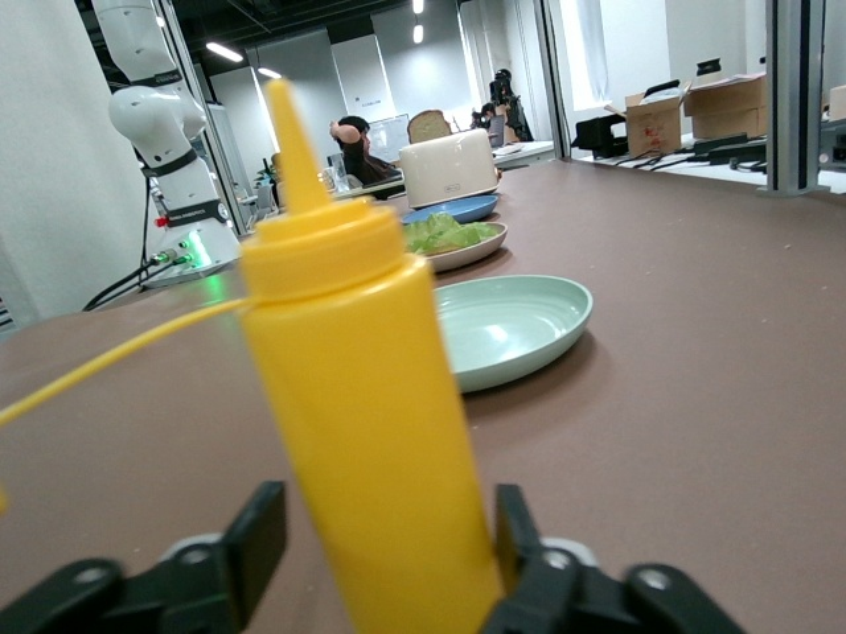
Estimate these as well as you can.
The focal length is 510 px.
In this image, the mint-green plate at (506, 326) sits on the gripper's right.
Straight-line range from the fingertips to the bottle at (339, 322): 9 cm.
